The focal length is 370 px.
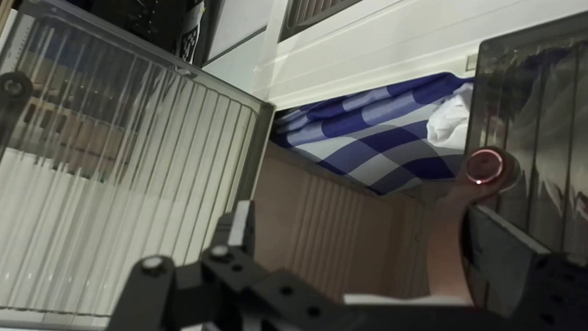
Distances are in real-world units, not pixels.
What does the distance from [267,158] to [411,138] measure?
139mm

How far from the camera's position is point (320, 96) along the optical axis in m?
0.274

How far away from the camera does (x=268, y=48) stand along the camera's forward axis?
1.124 feet

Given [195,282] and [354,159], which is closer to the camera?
[195,282]

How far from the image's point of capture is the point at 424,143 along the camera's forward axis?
1.101 feet

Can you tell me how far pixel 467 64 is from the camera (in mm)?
185

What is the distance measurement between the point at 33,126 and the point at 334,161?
0.854 feet

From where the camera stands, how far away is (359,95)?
0.274 m

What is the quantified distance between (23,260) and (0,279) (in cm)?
1.5

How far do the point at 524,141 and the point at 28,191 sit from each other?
0.916ft

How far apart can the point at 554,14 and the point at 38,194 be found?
0.297 meters

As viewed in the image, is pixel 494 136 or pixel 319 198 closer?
pixel 494 136

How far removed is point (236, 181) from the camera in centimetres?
33.0

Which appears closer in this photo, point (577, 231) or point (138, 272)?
point (138, 272)

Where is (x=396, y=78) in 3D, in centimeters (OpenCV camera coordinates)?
(6.0, -5.1, 21.8)

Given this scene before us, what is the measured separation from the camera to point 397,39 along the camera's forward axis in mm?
220

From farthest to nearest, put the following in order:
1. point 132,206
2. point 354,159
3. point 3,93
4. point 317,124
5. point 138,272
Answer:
1. point 354,159
2. point 317,124
3. point 132,206
4. point 3,93
5. point 138,272

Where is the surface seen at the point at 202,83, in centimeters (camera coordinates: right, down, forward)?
(-7.6, -6.7, 30.5)

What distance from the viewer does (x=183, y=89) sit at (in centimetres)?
29.7

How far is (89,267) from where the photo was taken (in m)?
0.254

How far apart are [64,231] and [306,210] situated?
9.28 inches

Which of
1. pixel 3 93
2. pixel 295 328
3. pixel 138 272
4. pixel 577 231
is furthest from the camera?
pixel 3 93

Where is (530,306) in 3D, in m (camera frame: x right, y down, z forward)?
(0.055, 0.033, 0.088)
